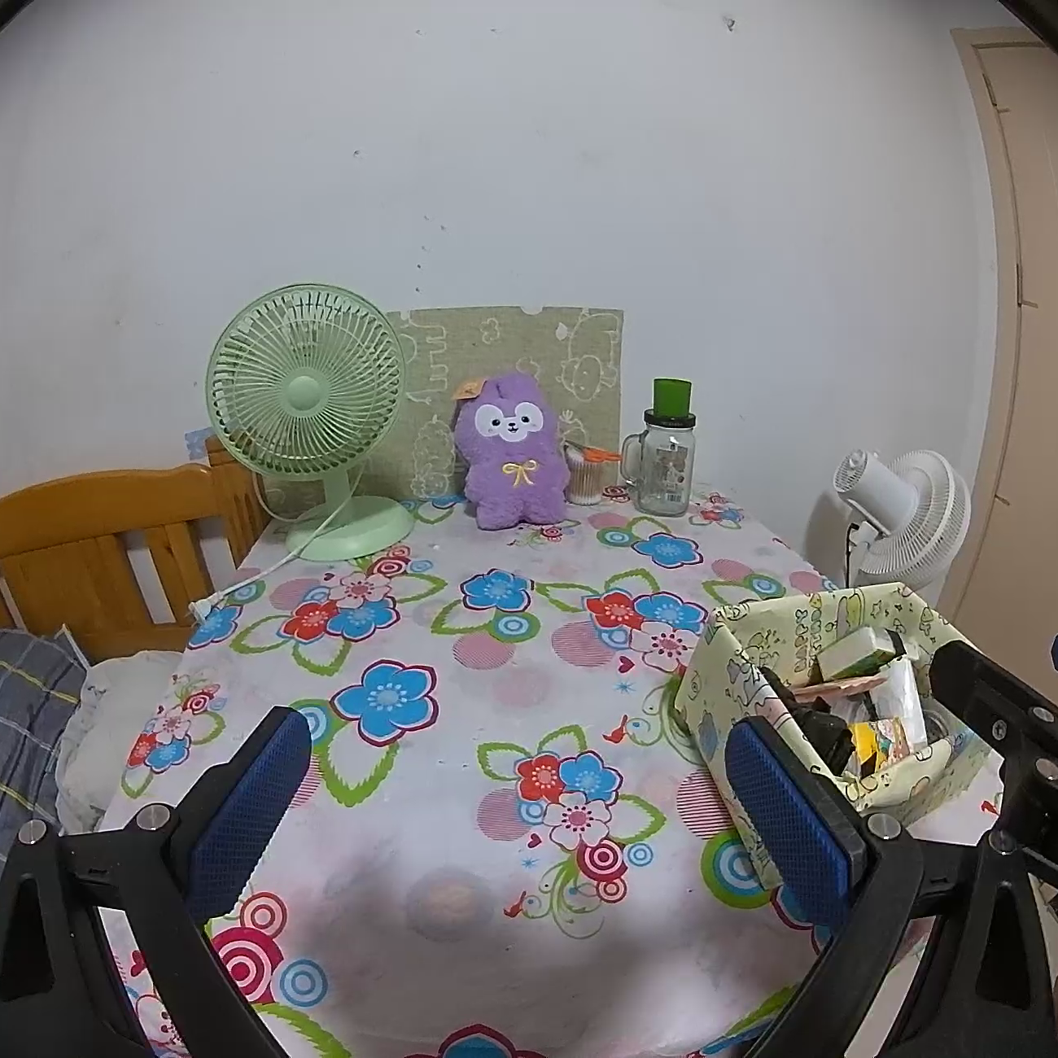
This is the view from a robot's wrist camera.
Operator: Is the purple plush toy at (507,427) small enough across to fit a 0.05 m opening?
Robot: nope
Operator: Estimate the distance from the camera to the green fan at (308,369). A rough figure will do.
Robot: 0.44 m
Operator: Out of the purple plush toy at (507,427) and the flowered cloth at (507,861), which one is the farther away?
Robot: the purple plush toy
